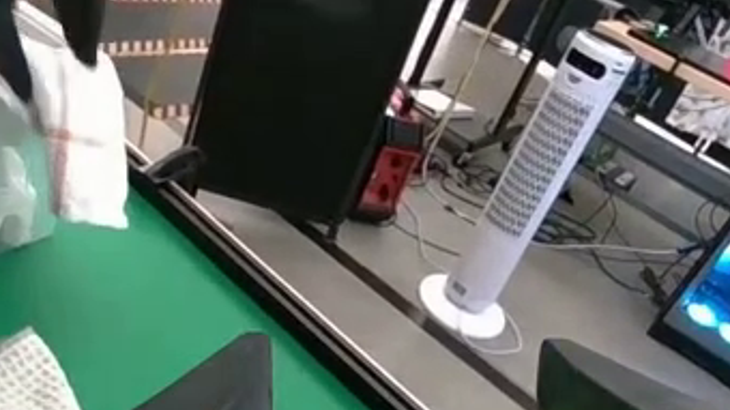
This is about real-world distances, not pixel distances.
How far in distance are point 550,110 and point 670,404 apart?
6.220ft

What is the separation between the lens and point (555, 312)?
2.44 meters

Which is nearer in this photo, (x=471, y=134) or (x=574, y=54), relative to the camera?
(x=574, y=54)

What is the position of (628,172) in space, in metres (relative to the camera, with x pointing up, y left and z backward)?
(0.140, -1.175, -3.152)

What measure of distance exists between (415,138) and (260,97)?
597 millimetres

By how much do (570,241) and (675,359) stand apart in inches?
25.96

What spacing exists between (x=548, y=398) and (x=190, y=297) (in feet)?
1.55

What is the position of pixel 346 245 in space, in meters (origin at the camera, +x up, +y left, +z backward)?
(-0.139, 0.062, -2.325)

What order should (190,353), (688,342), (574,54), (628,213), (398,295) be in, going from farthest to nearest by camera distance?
(628,213)
(688,342)
(398,295)
(574,54)
(190,353)

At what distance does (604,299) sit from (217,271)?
2.33m

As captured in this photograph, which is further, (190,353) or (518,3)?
(518,3)

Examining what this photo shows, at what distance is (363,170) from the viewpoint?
2254mm

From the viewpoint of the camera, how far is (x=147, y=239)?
58.6 centimetres

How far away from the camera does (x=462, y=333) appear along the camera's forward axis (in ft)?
6.95

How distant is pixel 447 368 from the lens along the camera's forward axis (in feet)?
6.44

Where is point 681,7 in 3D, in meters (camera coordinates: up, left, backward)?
(0.832, -1.339, -3.014)

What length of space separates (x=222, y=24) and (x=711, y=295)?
6.183 feet

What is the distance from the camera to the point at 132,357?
46.7cm

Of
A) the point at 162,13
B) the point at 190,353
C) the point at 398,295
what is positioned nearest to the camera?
the point at 190,353

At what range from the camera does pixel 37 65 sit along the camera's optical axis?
413 mm

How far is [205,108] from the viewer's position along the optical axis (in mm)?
2050

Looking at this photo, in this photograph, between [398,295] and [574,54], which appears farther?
[398,295]

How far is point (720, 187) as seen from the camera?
2629 millimetres
